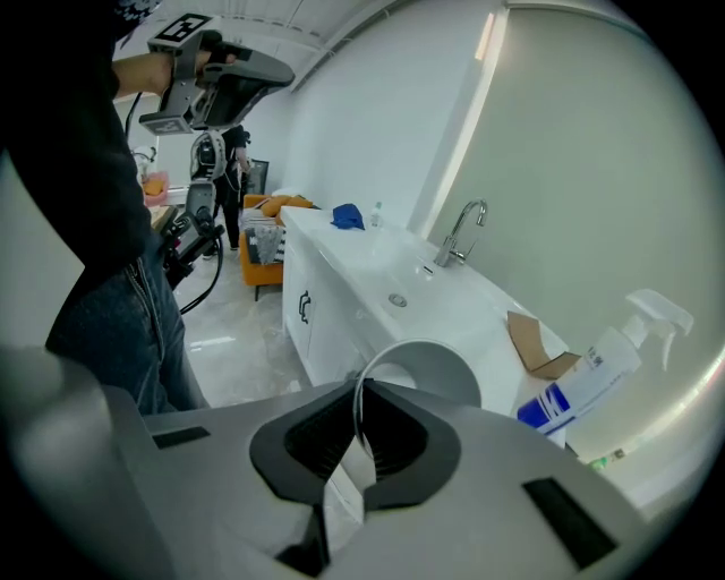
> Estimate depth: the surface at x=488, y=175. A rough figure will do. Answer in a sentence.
It's 24 in away.
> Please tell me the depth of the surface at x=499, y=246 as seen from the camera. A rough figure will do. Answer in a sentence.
It's roughly 25 in from the lens.
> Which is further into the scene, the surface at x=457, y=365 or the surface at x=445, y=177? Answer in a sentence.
The surface at x=445, y=177 lies farther out.
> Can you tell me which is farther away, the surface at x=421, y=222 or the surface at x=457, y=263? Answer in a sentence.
The surface at x=421, y=222 is deeper.
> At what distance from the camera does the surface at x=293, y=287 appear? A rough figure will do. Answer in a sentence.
It's about 30 in away.
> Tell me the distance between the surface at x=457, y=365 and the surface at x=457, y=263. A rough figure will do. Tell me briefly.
Roughly 23 in in a straight line.
